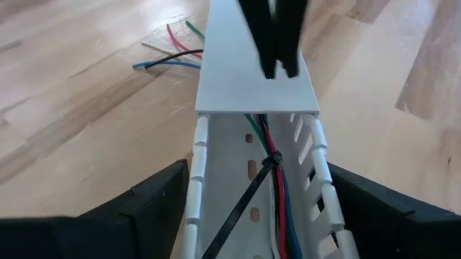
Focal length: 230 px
Depth estimate for the white slotted channel at pixel (x=229, y=180), please.
12 centimetres
Align with the white slotted channel at pixel (x=229, y=180): left or right?
left
